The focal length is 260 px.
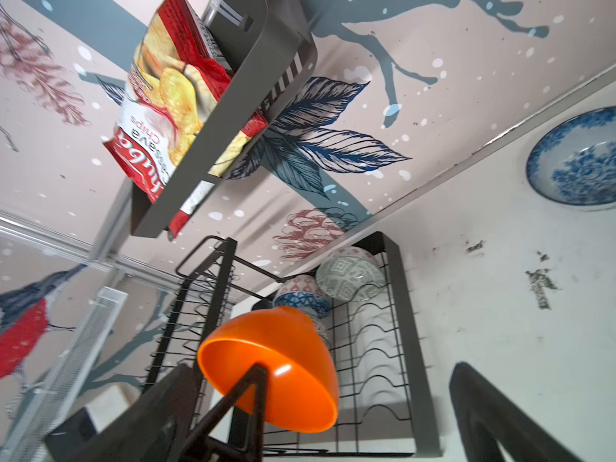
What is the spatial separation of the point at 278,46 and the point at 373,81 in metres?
0.228

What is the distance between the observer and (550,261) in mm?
297

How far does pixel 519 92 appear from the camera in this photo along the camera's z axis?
38.8cm

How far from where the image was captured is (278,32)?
0.223 meters

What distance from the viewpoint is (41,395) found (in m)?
0.578

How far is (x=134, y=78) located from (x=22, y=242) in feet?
2.122

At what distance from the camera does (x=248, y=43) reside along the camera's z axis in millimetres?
331

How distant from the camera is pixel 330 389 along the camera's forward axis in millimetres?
189

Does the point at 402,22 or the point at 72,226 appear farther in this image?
the point at 72,226

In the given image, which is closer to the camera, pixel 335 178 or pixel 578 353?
pixel 578 353

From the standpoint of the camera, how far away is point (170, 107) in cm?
33.2

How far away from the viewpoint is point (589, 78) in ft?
1.183

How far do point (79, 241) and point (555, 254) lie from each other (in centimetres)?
101.9

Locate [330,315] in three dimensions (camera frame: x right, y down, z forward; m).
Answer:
(0.046, 0.155, 0.514)

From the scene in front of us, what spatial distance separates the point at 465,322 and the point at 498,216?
0.504 ft

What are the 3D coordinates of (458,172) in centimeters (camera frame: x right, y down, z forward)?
(27.9, -10.1, 46.0)

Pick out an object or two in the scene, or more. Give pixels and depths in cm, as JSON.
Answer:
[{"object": "blue-flowered bowl", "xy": [606, 160], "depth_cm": 28.4}]

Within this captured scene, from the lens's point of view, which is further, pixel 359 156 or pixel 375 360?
pixel 359 156
